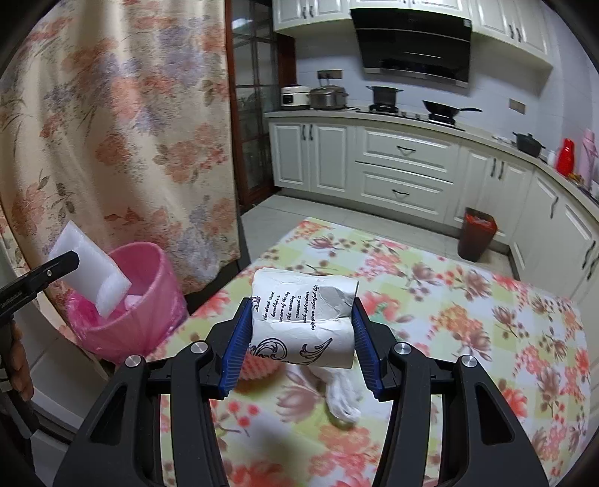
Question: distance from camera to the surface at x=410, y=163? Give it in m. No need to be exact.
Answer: 1.38

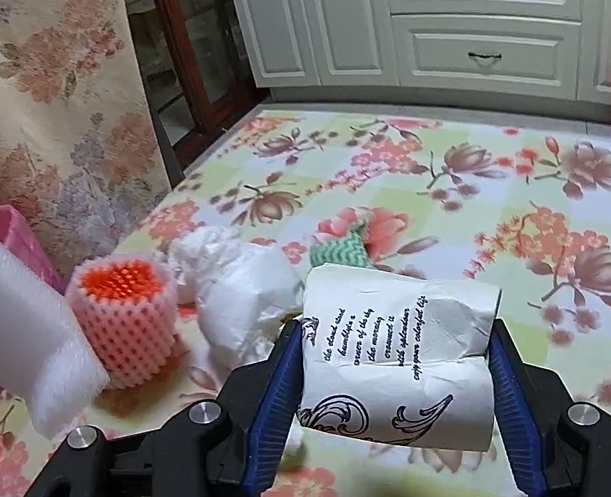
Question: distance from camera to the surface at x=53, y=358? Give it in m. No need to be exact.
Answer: 0.18

